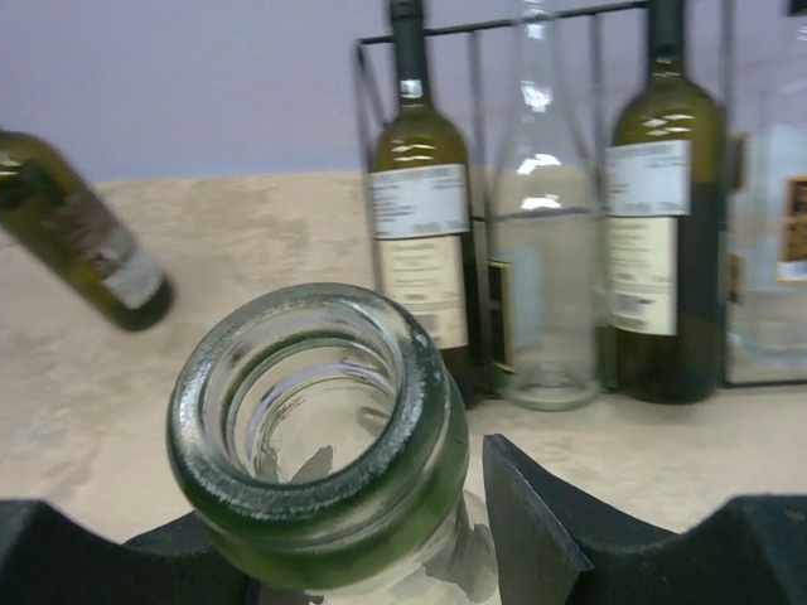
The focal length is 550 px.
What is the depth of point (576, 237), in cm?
37.6
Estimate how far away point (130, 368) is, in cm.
52.8
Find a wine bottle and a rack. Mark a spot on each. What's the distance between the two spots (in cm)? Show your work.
Wine bottle: pixel (420, 182), depth: about 36.1 cm
Rack: pixel (468, 32), depth: about 38.7 cm
Difference across the image: about 11.8 cm
Depth difference = 38.7 - 36.1 = 2.6 cm
Total distance = sqrt(difference across the image^2 + depth difference^2) = sqrt(11.8^2 + 2.6^2) = 12.1 cm
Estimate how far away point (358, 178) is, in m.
0.625
